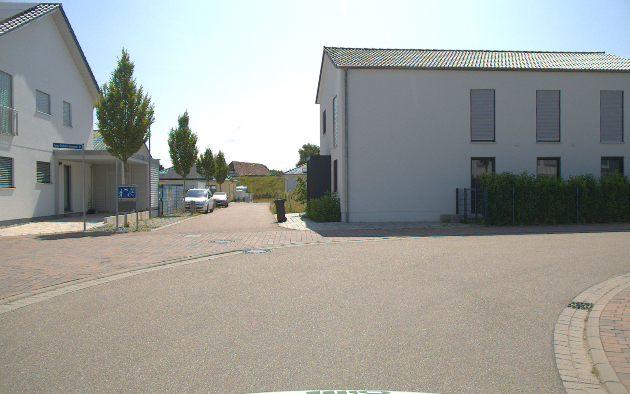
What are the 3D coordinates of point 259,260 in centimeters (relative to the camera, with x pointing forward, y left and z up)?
(1174, 135, -140)

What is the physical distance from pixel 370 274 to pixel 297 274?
135cm

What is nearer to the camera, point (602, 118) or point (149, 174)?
point (602, 118)

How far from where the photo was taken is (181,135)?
34.6 m

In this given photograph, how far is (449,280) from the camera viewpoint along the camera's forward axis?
9.36m

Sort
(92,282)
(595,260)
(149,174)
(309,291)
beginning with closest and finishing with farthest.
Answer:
(309,291)
(92,282)
(595,260)
(149,174)

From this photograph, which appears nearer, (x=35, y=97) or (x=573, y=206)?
(x=573, y=206)

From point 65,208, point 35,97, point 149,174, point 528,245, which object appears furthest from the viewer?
point 149,174

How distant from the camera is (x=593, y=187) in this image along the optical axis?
19.8 metres

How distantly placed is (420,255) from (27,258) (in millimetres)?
8689

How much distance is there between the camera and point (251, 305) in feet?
23.4

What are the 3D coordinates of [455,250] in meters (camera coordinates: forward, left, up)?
(13.28, -3.39, -1.34)

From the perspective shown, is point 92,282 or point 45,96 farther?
point 45,96

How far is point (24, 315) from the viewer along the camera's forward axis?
6348 millimetres

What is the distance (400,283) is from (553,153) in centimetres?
1619

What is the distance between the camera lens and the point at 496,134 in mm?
21861

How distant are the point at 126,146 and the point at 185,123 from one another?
15269 millimetres

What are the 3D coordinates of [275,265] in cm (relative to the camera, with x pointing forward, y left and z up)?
(1084, 92, -139)

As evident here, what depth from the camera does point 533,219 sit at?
19.5 meters

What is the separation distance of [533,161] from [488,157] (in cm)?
193

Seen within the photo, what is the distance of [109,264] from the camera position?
10454 mm

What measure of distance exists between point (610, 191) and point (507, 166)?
392 cm

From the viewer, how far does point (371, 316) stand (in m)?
6.66
